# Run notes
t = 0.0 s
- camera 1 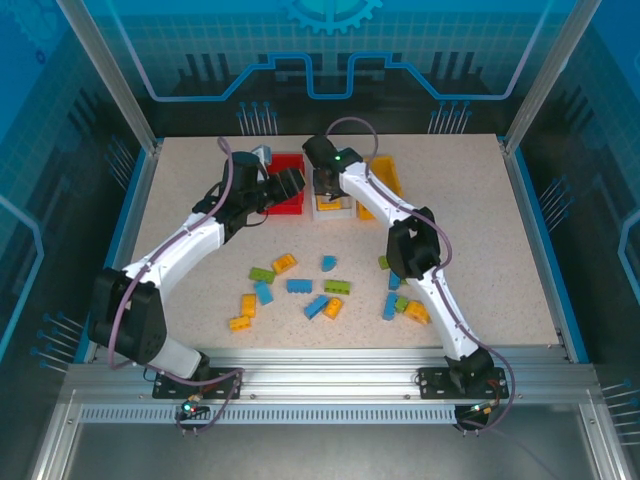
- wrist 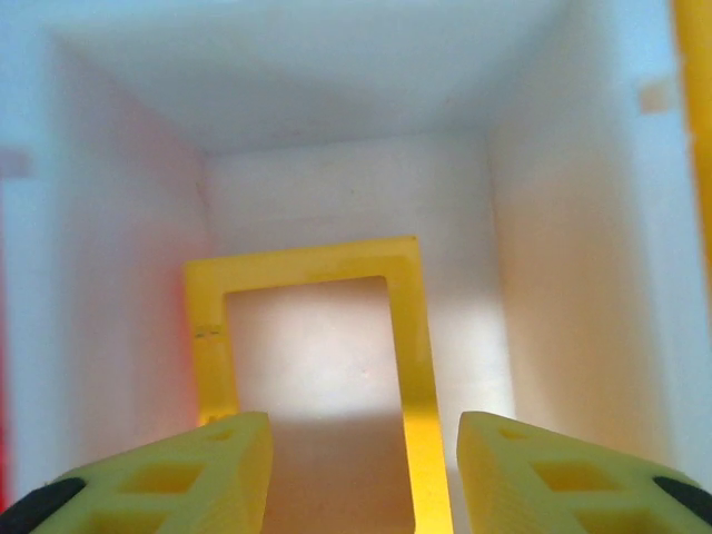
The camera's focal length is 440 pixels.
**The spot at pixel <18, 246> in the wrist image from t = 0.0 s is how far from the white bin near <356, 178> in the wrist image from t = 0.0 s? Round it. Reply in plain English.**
From the white bin near <356, 178> in the wrist image from t = 0.0 s to the spot at pixel <18, 246> in the wrist image from t = 0.0 s it is 10 cm.

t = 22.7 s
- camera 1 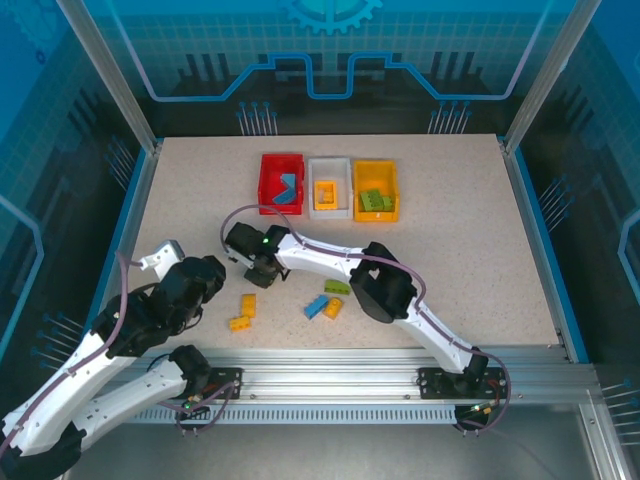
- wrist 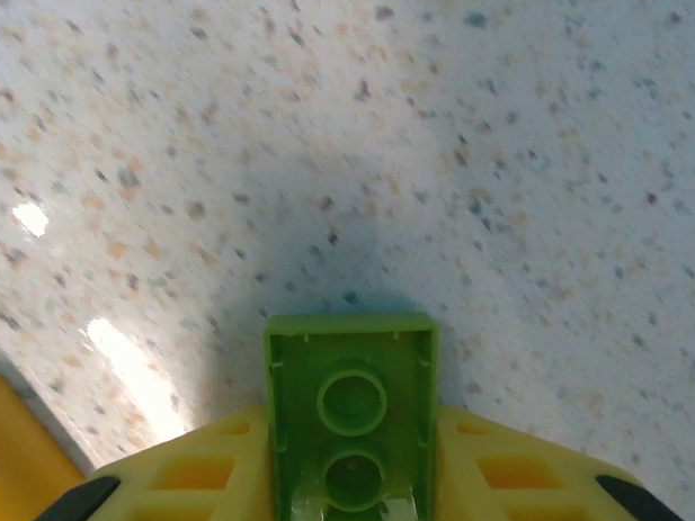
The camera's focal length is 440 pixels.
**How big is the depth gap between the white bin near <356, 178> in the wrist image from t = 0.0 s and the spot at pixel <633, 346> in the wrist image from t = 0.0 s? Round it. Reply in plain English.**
The front-to-back separation from the spot at pixel <633, 346> in the wrist image from t = 0.0 s back to the white bin near <356, 178> in the wrist image from t = 0.0 s is 7 cm.

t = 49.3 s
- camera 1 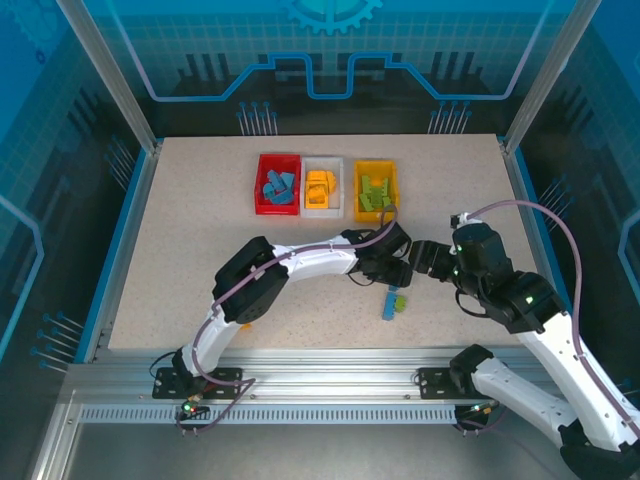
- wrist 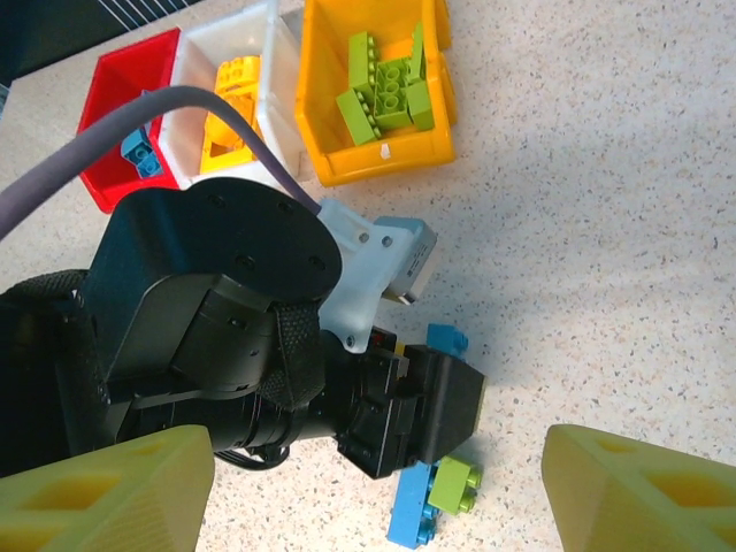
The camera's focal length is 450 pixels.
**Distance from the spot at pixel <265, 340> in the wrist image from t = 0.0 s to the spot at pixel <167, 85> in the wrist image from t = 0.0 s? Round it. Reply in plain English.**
The spot at pixel <167, 85> in the wrist image from t = 0.0 s and the spot at pixel <265, 340> in the wrist image from t = 0.0 s are 8 cm apart.

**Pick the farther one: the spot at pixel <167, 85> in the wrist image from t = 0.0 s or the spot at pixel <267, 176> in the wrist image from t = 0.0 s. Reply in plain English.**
Ranking the spot at pixel <167, 85> in the wrist image from t = 0.0 s and the spot at pixel <267, 176> in the wrist image from t = 0.0 s by depth, the farther comes out as the spot at pixel <267, 176> in the wrist image from t = 0.0 s.

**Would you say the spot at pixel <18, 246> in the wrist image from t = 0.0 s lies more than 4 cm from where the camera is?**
yep

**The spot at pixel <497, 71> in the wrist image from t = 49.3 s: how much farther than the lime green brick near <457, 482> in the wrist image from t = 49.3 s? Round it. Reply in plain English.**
The offset in depth of the spot at pixel <497, 71> in the wrist image from t = 49.3 s relative to the lime green brick near <457, 482> in the wrist image from t = 49.3 s is 12 cm.

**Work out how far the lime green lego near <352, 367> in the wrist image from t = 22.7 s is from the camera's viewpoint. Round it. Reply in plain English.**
The distance from the camera to the lime green lego near <352, 367> in the wrist image from t = 22.7 s is 8 cm.

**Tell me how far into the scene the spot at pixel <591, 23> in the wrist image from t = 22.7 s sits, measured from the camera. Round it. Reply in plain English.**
The spot at pixel <591, 23> in the wrist image from t = 22.7 s lies at roughly 9 cm from the camera.

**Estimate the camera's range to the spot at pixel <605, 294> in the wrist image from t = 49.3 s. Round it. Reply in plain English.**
From where the picture was taken, the spot at pixel <605, 294> in the wrist image from t = 49.3 s is about 31 cm away.

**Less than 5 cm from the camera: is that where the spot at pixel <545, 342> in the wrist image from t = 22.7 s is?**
nope

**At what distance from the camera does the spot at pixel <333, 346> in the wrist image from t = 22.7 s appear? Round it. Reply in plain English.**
Measured from the camera, the spot at pixel <333, 346> in the wrist image from t = 22.7 s is 8 cm away.

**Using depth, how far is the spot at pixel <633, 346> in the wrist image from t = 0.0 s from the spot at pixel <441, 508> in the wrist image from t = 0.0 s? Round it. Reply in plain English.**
As the crow flies, the spot at pixel <633, 346> in the wrist image from t = 0.0 s to the spot at pixel <441, 508> in the wrist image from t = 0.0 s is 7 cm.

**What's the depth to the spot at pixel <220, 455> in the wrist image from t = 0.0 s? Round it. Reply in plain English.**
Relative to the camera, the spot at pixel <220, 455> in the wrist image from t = 0.0 s sits at a depth of 7 cm.

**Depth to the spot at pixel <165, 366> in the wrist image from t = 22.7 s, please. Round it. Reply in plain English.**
The range from the camera to the spot at pixel <165, 366> in the wrist image from t = 22.7 s is 9 cm.

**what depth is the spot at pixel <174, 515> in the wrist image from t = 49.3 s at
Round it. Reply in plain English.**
In camera coordinates, the spot at pixel <174, 515> in the wrist image from t = 49.3 s has a depth of 8 cm.

